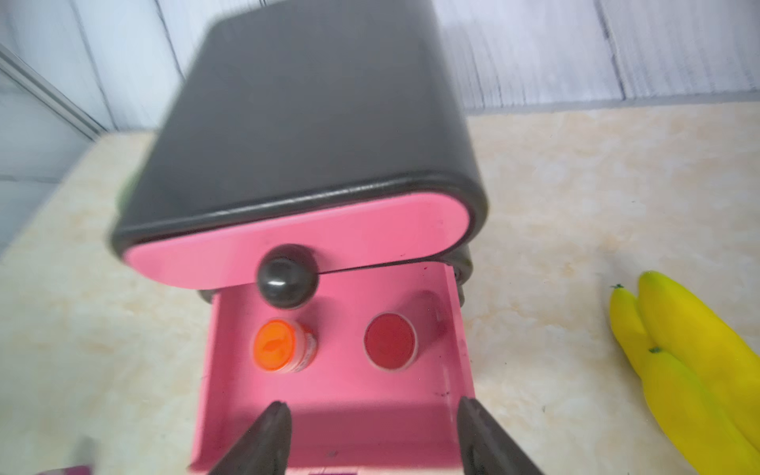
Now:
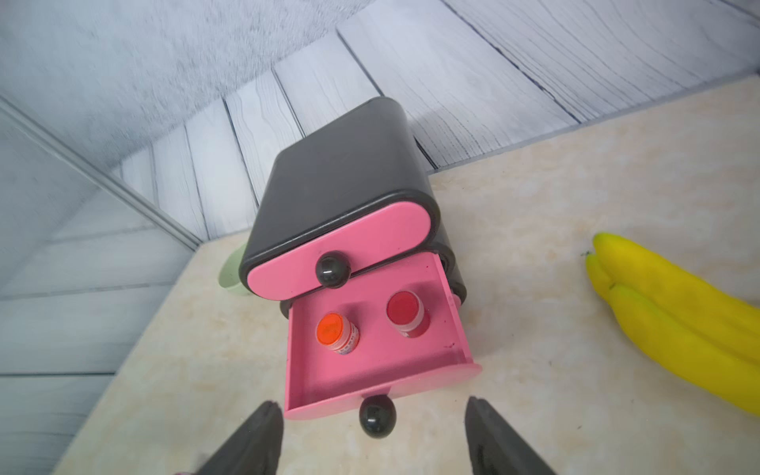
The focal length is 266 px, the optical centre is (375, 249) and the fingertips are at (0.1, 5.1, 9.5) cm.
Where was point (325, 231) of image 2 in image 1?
[283, 212]
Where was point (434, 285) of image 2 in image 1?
[440, 307]
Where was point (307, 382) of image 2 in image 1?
[233, 404]
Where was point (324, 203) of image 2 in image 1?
[285, 156]
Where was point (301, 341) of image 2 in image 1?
[229, 348]
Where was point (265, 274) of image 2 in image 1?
[161, 257]
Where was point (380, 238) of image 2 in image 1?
[377, 238]
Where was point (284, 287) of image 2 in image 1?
[198, 276]
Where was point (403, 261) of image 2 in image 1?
[401, 266]
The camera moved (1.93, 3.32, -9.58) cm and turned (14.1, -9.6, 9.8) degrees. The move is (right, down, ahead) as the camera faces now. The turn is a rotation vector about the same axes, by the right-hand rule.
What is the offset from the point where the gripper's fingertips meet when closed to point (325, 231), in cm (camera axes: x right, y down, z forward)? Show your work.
Same point in image 1: (283, 212)
Lens distortion: small
Corrected for the turn = (283, 212) rotated by (-14.1, 9.6, -9.8) degrees = (331, 290)
Shift in y = 290 - 231 = 59 px
Pixels from centre = 290 - 249 = 41 px
Depth = (focal length × move down - pixels from centre × move ahead) / shift = (266 × 3.32 - 41 × (-9.58)) / 59 = (883.12 - (-392.78)) / 59 = 1275.9 / 59 = 21.6 cm
Right of the camera = (x - centre x) × depth / focal length = (325 - 375) × 21.6 / 266 = -4.1 cm
Down from the camera = (y - centre y) × depth / focal length = (231 - 249) × 21.6 / 266 = -1.5 cm
From the fingertips = (right, down, depth) - fingertips = (-4.1, -1.5, 21.6) - (0.1, 5.1, 9.5) = (-4.2, -6.6, 12.1) cm
Between the fingers? no
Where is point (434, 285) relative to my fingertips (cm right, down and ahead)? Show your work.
Same point in image 1: (440, 307)
Lens distortion: small
Corrected for the turn = (440, 307) rotated by (-14.1, 9.6, -9.8) degrees = (515, 369)
Shift in y = 369 - 285 = 84 px
Pixels from centre = 369 - 249 = 120 px
Depth = (focal length × move down - pixels from centre × move ahead) / shift = (266 × 3.32 - 120 × (-9.58)) / 84 = (883.12 - (-1149.6)) / 84 = 2032.72 / 84 = 24.2 cm
Right of the camera ≈ 5.4 cm
Down from the camera ≈ 3.0 cm
From the fingertips = (right, down, depth) - fingertips = (5.4, 3.0, 24.2) - (0.1, 5.1, 9.5) = (5.3, -2.1, 14.7) cm
Between the fingers? no
